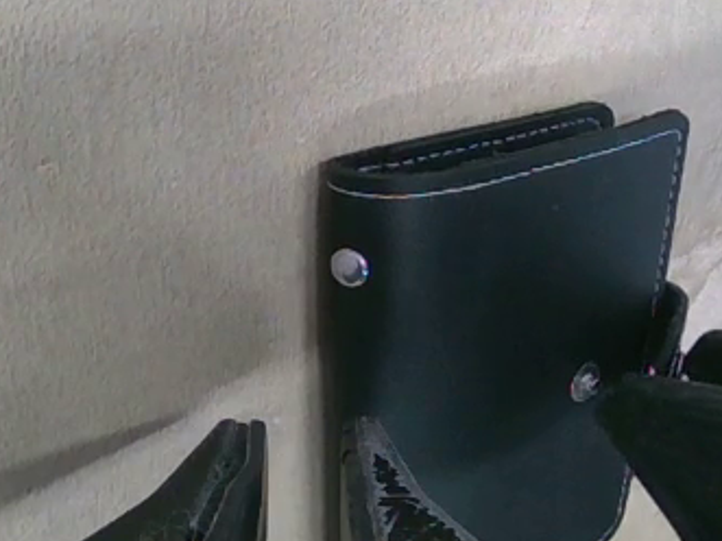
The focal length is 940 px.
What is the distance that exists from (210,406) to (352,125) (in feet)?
0.17

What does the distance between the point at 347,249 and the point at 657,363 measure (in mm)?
80

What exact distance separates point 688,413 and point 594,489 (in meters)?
0.05

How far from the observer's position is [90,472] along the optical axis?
0.15 m

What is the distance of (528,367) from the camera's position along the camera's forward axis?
180 millimetres

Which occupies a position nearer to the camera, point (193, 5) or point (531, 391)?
point (193, 5)

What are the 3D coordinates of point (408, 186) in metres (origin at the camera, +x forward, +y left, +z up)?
(0.150, -0.008, 0.013)

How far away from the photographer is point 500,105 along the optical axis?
0.575ft

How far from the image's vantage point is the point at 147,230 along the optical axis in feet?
0.46

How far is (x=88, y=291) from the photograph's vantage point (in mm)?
138

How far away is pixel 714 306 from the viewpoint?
0.25m

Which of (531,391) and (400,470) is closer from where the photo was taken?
(400,470)

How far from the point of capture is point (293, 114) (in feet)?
0.49

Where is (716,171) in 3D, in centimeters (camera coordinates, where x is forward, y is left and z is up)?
(22.8, -8.6, 2.4)

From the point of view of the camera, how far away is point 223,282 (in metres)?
0.15

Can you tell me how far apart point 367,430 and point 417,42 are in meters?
0.07

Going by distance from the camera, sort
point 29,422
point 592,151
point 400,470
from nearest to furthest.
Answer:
point 400,470 < point 29,422 < point 592,151

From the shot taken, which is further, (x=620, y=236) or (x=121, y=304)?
(x=620, y=236)

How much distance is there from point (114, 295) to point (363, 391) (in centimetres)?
4.6

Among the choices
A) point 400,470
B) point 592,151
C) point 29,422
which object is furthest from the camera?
point 592,151

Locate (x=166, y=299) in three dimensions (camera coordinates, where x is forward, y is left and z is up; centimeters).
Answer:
(14.6, 3.0, -0.5)

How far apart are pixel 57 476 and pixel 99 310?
0.03m

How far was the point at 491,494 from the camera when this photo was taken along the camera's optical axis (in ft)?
0.62
